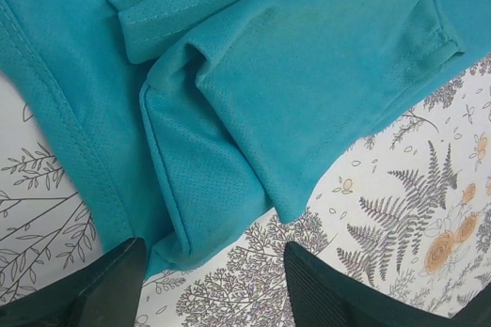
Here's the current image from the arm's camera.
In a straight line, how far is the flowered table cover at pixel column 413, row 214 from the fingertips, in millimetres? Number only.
206
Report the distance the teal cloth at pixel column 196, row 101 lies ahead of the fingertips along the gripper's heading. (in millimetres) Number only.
43
